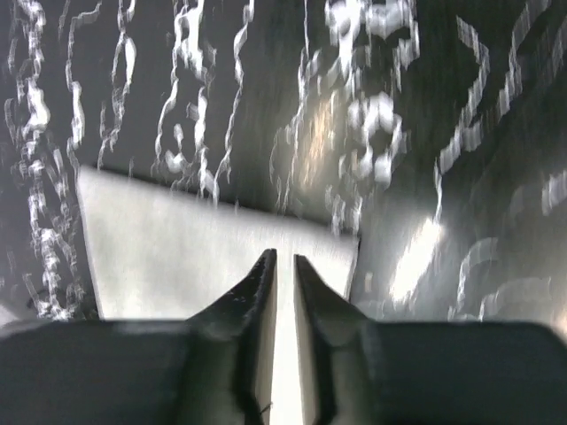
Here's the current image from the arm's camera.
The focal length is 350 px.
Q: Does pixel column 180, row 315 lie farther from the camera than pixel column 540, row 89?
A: Yes.
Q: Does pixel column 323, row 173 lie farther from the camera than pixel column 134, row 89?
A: No.
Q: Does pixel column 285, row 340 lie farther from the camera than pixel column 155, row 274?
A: No.
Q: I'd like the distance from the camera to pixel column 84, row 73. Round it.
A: 11 inches.
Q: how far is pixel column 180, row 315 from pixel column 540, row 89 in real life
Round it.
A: 12 inches.
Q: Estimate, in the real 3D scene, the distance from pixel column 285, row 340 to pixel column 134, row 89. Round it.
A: 9 inches.
